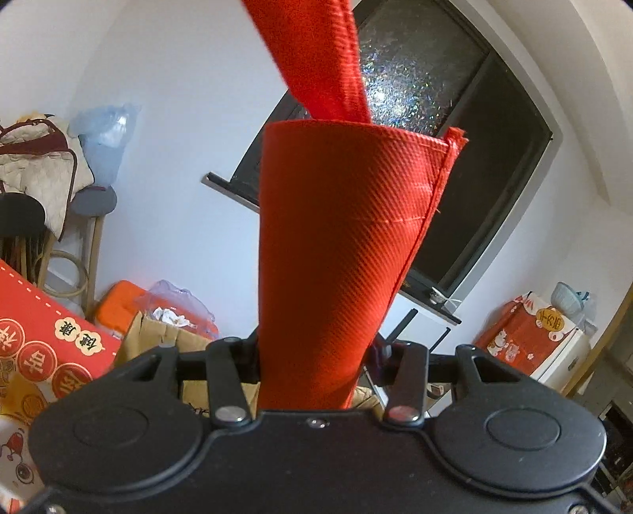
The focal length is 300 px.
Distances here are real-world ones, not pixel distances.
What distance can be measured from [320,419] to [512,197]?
1841 millimetres

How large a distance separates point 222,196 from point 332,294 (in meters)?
1.09

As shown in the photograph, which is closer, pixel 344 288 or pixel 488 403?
pixel 488 403

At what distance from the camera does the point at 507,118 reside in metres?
1.24

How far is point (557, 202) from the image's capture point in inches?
55.63

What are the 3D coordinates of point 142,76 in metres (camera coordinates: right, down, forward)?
(-0.670, -0.704, 0.831)

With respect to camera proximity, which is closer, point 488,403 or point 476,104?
point 488,403

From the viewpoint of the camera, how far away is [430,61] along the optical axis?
1.08 m

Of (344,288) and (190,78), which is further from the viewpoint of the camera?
(190,78)

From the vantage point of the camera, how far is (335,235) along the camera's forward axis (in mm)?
81

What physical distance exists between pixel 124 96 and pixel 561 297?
2.34m

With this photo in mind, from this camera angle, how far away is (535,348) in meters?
1.28

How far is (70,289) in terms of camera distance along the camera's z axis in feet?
3.53

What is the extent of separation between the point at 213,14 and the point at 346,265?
1.26 meters

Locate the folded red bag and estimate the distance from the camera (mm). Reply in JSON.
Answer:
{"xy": [340, 237], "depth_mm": 80}

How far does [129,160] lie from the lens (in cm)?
94.3

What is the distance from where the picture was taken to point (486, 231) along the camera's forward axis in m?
1.53

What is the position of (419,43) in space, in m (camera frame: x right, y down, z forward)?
(0.472, -0.992, 1.035)
